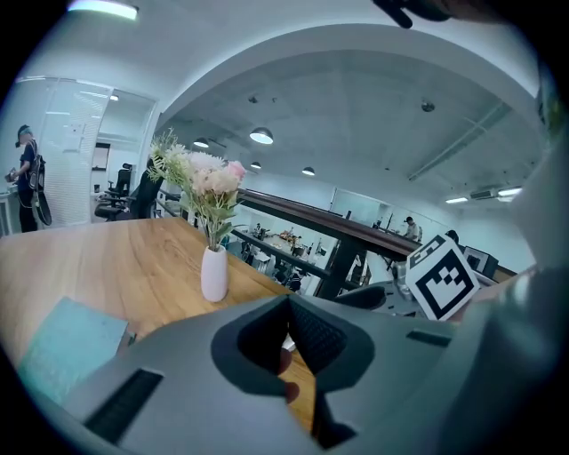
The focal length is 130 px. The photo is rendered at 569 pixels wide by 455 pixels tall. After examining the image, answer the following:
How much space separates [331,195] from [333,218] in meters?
5.565

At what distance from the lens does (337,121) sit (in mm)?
2860

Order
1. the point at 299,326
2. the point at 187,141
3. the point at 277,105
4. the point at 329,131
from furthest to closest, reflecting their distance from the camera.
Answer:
the point at 187,141
the point at 329,131
the point at 277,105
the point at 299,326

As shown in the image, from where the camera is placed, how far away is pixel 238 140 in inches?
194.70

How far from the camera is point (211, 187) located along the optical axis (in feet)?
0.644

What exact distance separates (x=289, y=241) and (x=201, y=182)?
18.067 feet

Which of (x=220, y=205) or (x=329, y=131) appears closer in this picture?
(x=220, y=205)

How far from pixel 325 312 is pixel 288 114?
4.398 m

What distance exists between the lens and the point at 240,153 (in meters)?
5.323

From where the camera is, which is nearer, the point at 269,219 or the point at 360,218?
the point at 360,218

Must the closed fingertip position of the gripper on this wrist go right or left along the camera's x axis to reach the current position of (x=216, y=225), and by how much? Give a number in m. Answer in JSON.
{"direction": "left", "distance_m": 0.130}

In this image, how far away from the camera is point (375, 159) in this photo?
155.57 inches

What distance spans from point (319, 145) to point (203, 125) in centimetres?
442.9

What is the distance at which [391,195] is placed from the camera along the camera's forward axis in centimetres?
423.7

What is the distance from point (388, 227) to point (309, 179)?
3908 millimetres

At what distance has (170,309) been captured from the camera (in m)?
0.190

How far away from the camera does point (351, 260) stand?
454 millimetres

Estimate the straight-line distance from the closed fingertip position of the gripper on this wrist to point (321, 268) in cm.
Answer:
45.7

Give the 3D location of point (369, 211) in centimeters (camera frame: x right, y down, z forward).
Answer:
(358.9, -71.0, 501.5)

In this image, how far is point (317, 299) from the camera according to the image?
9.4 cm

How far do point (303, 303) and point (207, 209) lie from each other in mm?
212

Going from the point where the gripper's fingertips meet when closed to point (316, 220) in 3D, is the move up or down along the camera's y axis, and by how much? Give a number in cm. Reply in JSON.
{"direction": "up", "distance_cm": 8.0}

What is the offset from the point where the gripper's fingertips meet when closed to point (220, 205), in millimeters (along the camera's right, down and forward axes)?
(-124, -94, 120)

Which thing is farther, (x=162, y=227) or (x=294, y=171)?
(x=294, y=171)

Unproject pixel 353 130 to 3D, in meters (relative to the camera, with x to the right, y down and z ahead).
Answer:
(1.948, -2.735, 2.991)

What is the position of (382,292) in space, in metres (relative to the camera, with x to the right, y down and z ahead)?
(0.154, 0.101, 0.167)

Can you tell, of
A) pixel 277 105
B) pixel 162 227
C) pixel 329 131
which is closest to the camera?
pixel 162 227
